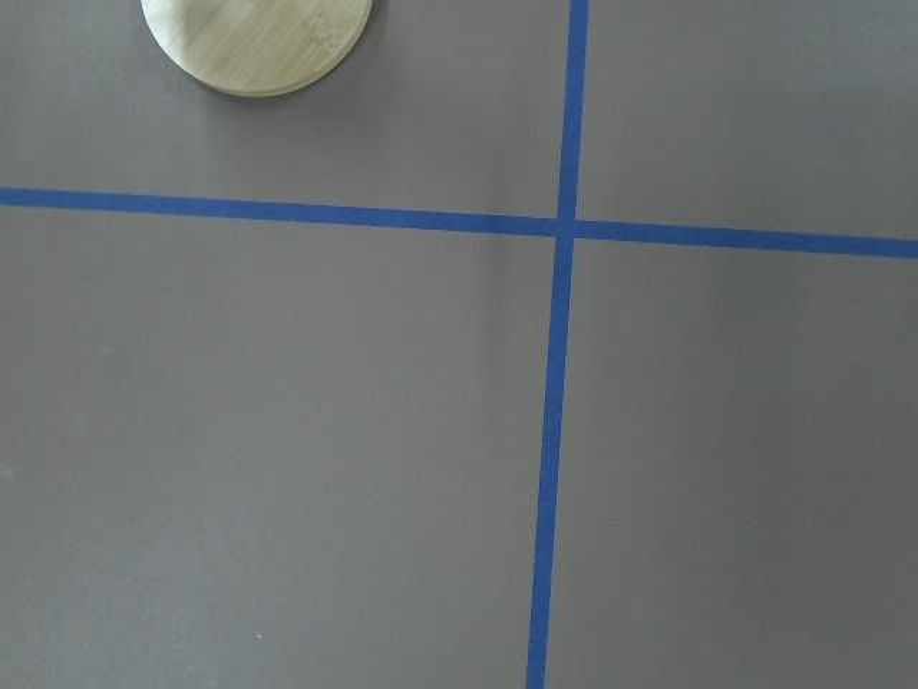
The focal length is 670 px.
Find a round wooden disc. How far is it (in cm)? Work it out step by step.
Location: (260, 43)
Opposite edges: (162, 48), (352, 48)
Size in the image = 352 - 162 = 190 px
Real size ~ 10.2 cm
Distance from the camera = focal length * real size / size in the image = 670 * 10.2 / 190 = 36.0 cm
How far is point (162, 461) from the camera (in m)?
0.369
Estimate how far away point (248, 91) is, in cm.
35.5
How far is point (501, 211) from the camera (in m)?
0.362
